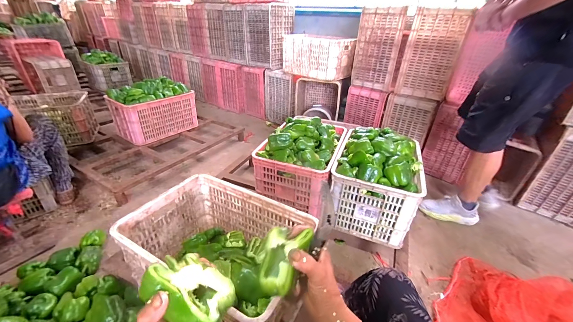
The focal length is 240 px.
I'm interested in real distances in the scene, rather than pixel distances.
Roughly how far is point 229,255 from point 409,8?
138.4 cm

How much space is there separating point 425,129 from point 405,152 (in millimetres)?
463

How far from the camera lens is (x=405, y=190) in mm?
867

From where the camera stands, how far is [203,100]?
2.518 m

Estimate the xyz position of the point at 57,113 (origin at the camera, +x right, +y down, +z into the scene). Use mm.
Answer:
(-1508, -311, 1594)

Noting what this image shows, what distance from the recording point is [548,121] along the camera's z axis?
3.243ft

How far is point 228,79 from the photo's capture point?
2239 mm

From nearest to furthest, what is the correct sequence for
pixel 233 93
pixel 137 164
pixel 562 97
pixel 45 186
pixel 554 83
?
pixel 554 83, pixel 562 97, pixel 45 186, pixel 137 164, pixel 233 93

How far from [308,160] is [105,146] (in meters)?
1.277

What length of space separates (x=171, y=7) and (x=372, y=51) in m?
1.952

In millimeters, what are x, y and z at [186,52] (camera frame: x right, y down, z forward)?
(-987, -1074, 2402)

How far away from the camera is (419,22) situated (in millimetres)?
1187

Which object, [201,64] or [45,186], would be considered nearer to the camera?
[45,186]

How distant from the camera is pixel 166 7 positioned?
89.67 inches

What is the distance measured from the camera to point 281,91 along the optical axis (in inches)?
76.15

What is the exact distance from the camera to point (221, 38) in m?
2.119

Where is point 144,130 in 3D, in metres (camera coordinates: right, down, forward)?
(-0.960, -0.207, 1.633)

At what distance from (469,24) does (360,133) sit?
26.42 inches

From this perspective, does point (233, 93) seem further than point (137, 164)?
Yes

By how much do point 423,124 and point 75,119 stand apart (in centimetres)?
214.6

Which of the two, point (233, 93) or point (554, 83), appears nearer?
point (554, 83)

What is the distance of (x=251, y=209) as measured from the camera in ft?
2.795

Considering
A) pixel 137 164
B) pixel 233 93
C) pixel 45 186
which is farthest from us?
pixel 233 93
